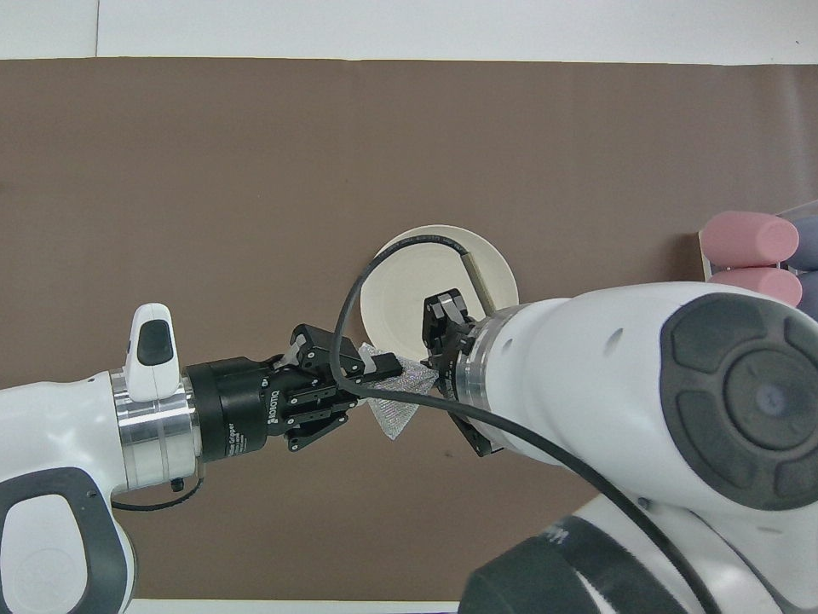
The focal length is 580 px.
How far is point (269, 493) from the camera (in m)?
0.83
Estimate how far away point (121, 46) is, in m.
0.90
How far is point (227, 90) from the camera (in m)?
0.89
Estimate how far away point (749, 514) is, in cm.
18.4
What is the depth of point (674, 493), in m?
0.20
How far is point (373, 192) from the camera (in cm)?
88.0
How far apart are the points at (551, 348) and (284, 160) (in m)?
0.70
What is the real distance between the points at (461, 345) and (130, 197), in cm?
69.1
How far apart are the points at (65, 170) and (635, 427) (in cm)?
89.0
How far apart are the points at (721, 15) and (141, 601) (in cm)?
123.8
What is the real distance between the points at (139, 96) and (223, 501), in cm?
61.6
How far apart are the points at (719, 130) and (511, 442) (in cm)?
83.2
